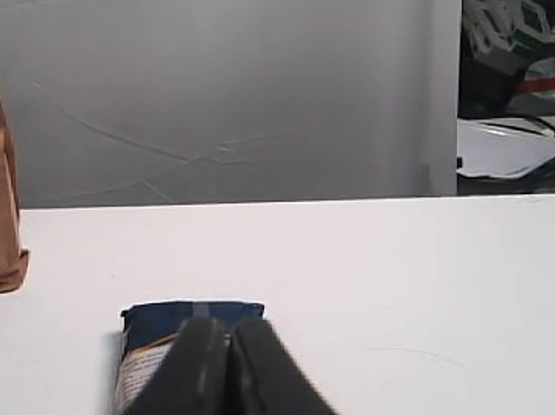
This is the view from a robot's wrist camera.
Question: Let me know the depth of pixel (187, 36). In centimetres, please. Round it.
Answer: The camera is 86 centimetres from pixel (187, 36).

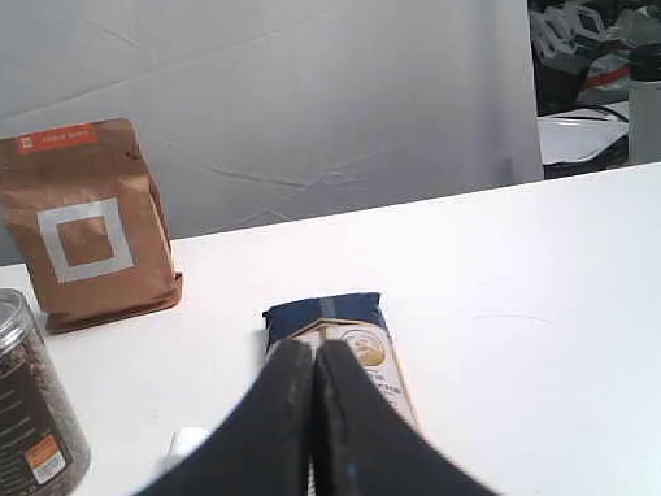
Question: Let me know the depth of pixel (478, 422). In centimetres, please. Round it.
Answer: The camera is 39 centimetres from pixel (478, 422).

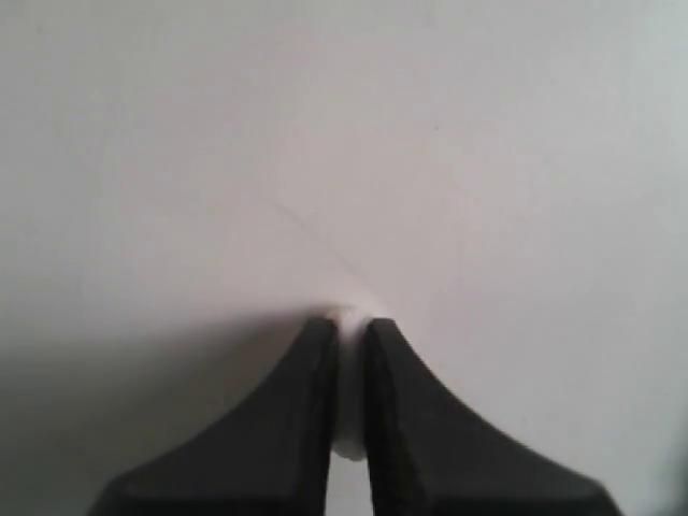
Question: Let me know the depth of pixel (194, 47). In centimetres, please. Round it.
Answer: The camera is 12 centimetres from pixel (194, 47).

